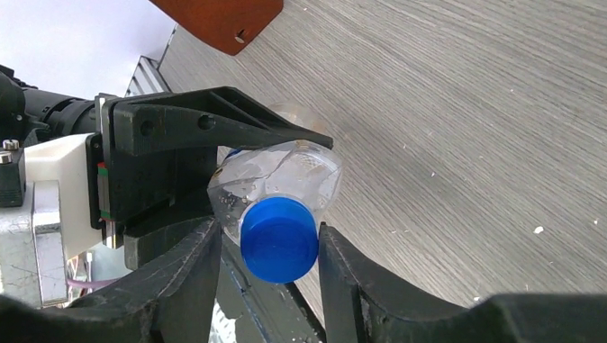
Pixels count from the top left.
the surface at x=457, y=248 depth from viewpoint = 29 centimeters
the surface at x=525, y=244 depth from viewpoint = 26 centimeters
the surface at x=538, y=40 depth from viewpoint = 27 centimeters
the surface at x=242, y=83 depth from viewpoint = 49 centimeters
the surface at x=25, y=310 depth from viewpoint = 4 centimeters
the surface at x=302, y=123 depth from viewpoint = 41 centimeters
